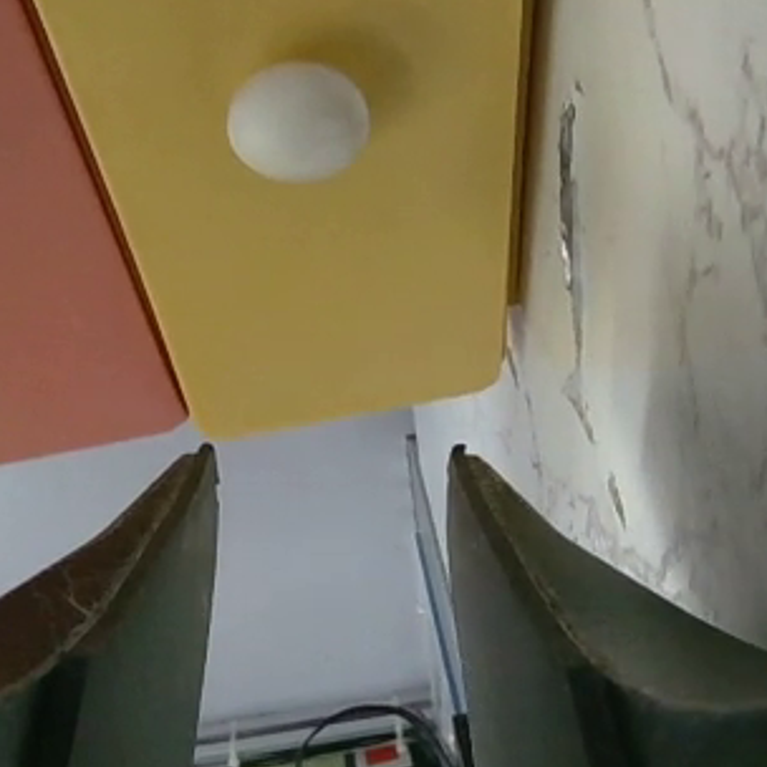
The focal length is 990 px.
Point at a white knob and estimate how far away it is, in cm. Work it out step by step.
Pixel: (296, 122)
Edge pixels: (228, 122), (369, 122)
Size in the image = 369 - 228 = 141 px
Actual size: about 2.1 cm
Distance = focal length * actual size / size in the image = 990 * 2.1 / 141 = 14.7 cm
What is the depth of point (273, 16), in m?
0.139
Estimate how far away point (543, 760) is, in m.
0.078
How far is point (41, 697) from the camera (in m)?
0.063
